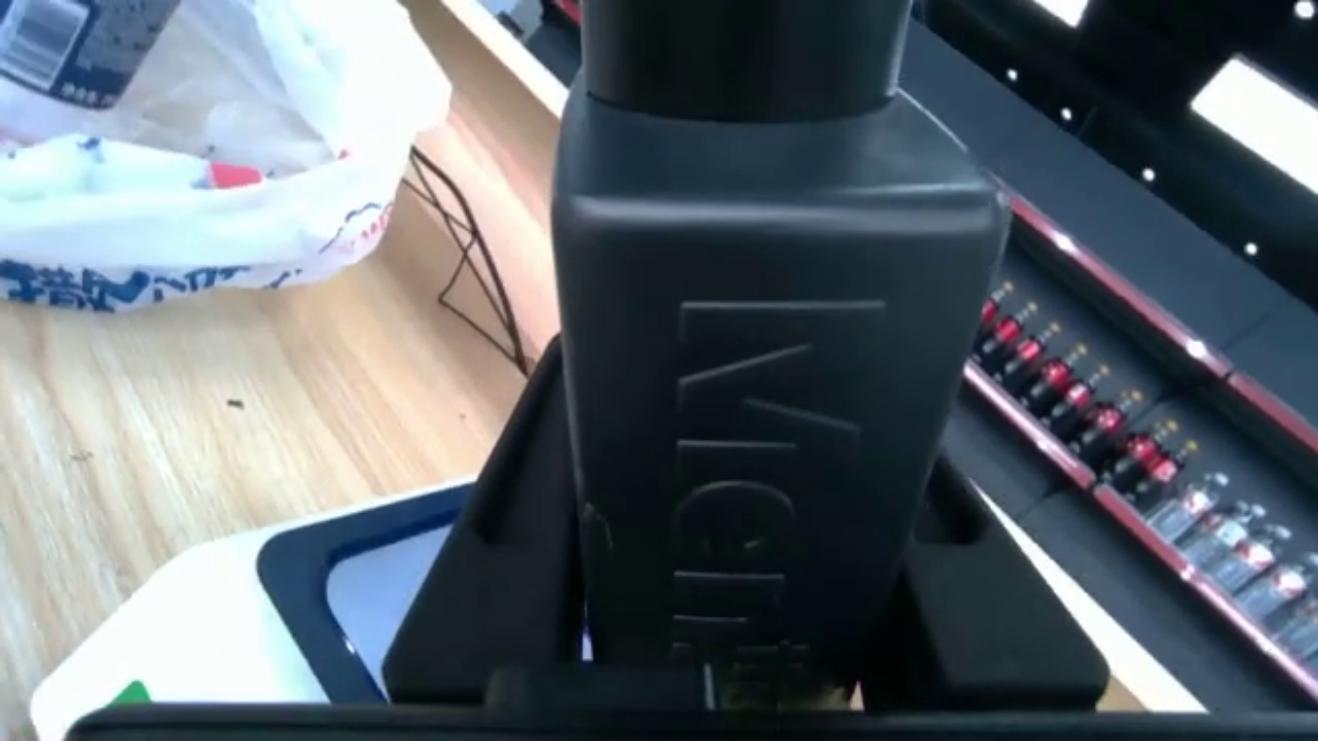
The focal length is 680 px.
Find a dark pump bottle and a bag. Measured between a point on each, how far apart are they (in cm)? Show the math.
Dark pump bottle: pixel (779, 215), depth: about 5.3 cm
Bag: pixel (285, 93), depth: about 38.0 cm
Gap across the image: about 26.3 cm
Depth gap = 38.0 - 5.3 = 32.7 cm
Total distance = sqrt(gap across the image^2 + depth gap^2) = sqrt(26.3^2 + 32.7^2) = 42.0 cm
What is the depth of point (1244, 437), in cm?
245.8
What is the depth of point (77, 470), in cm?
20.4
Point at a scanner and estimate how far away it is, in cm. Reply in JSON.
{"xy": [725, 521], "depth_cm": 6.9}
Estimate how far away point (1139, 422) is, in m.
2.537
